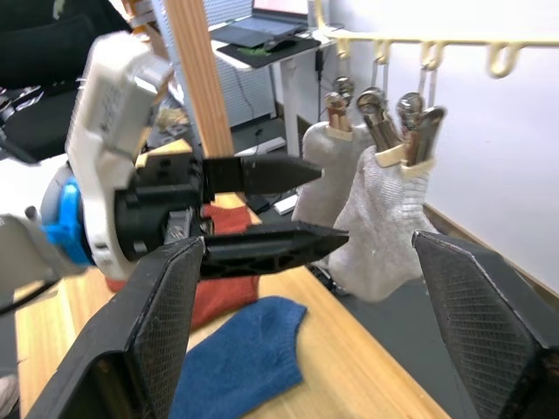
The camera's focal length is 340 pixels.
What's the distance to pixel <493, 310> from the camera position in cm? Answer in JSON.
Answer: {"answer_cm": 7}
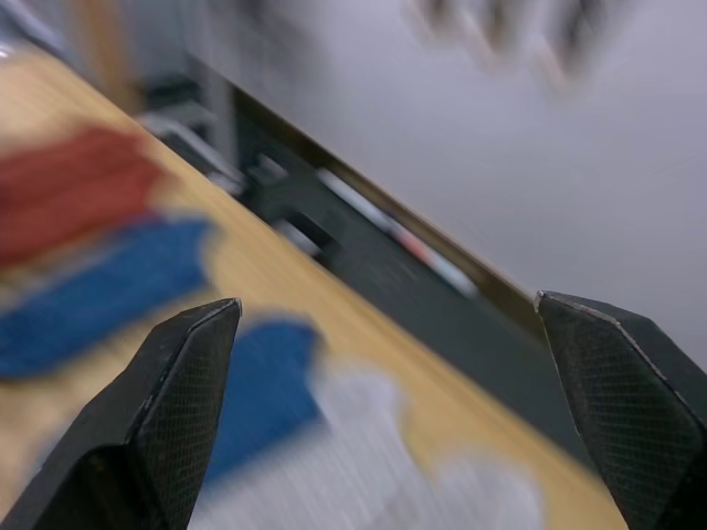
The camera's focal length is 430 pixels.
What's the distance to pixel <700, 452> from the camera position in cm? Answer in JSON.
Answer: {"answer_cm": 6}
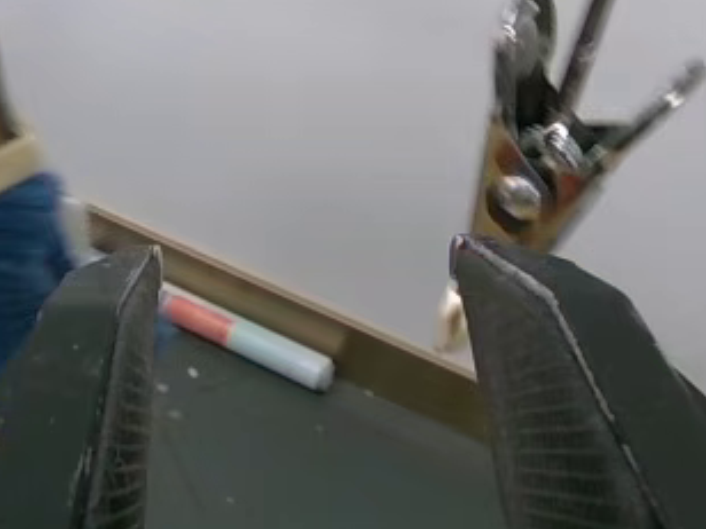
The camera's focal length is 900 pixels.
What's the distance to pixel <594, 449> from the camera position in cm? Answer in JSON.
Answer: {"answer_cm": 7}
